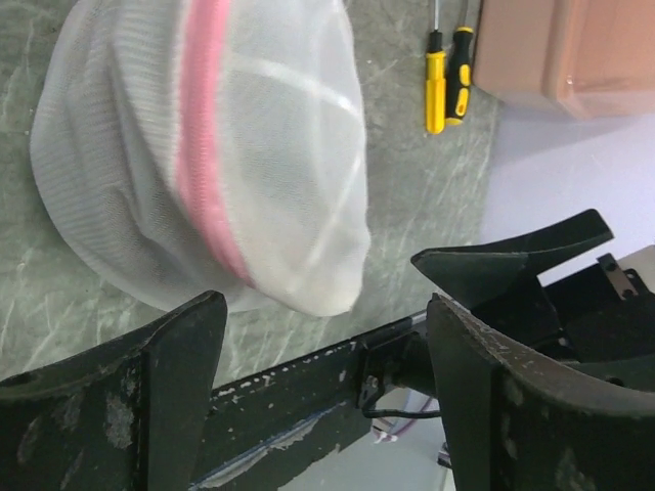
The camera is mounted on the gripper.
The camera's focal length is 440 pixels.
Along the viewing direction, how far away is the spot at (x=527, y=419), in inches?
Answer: 2.6 in.
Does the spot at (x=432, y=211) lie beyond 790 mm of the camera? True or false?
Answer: False.
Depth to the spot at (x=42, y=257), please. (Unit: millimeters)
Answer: 199 mm.
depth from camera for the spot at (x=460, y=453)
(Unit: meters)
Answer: 0.104 m.
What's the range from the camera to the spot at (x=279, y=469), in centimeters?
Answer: 37.3 cm.
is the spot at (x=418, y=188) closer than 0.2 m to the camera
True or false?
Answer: False.
